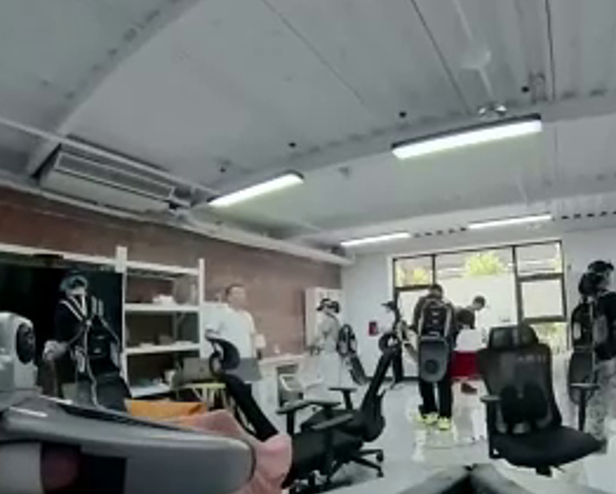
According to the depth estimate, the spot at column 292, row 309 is 6.34 metres from the camera.
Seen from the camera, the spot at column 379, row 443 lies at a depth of 3.07 metres.
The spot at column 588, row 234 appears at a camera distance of 4.13 metres.
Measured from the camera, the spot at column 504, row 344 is 1.93 metres away.
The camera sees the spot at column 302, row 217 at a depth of 5.66 metres.
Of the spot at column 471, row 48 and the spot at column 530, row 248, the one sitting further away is the spot at column 530, row 248.
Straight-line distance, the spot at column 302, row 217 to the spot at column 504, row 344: 4.08 metres.
